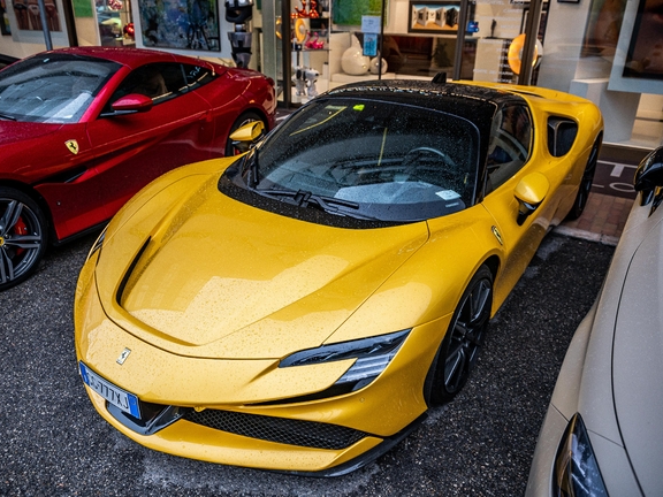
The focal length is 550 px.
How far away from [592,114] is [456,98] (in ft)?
5.68

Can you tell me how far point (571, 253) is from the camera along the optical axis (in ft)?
12.9

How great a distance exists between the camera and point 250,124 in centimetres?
342

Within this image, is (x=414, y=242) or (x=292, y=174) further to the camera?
(x=292, y=174)

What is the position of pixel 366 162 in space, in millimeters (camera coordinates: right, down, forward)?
(165, -404, 2618)

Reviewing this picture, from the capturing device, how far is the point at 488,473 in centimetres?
209

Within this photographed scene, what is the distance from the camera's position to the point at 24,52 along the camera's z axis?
10618 mm

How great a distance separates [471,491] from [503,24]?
19.7 feet

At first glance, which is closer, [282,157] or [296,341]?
[296,341]

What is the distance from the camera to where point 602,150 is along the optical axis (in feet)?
21.1

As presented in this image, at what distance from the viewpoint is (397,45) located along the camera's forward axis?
785cm

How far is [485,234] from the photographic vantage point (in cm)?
239

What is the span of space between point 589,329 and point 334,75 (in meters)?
7.00

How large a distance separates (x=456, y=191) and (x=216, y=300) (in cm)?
120

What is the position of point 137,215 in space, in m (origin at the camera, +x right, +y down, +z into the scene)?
(-0.92, -0.16, 2.61)

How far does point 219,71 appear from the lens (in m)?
5.02

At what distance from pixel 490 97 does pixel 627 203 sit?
98.1 inches

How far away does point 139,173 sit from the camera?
398cm

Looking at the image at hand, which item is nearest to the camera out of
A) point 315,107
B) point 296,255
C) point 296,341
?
point 296,341

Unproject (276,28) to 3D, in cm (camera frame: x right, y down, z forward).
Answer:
(-81, -327, 821)

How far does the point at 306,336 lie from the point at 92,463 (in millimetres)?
1038

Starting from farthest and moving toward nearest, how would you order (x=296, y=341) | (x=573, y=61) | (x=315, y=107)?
(x=573, y=61)
(x=315, y=107)
(x=296, y=341)
